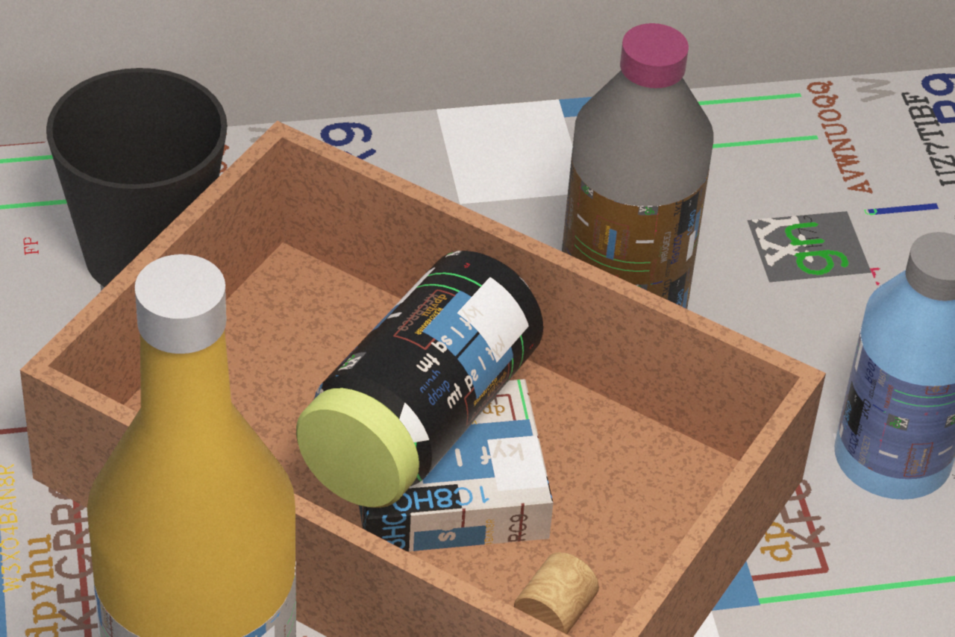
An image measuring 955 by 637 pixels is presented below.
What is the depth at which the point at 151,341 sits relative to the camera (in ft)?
2.774

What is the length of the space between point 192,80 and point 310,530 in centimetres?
27.5

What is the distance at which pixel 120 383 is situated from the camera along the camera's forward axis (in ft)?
3.901

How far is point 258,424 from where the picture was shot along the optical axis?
119.7cm

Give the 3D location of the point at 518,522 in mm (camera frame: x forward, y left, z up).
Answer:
(1145, -19, -93)

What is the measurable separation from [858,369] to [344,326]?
0.841 feet

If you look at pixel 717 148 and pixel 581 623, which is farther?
pixel 717 148

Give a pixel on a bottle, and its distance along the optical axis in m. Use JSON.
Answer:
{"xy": [190, 484], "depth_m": 0.884}

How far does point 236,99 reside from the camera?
149.6 cm

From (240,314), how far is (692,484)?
9.44 inches

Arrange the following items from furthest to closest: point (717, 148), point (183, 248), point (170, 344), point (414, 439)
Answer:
point (717, 148)
point (183, 248)
point (414, 439)
point (170, 344)

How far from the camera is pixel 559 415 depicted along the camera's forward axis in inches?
47.66

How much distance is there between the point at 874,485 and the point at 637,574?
0.126m

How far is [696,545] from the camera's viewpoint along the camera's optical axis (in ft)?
3.501

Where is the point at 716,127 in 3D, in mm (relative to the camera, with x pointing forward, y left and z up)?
(1364, -129, 103)

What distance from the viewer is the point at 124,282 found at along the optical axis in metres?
1.158

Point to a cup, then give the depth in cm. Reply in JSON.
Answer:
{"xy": [133, 148], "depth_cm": 126.8}

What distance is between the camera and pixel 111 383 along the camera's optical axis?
1.181 m
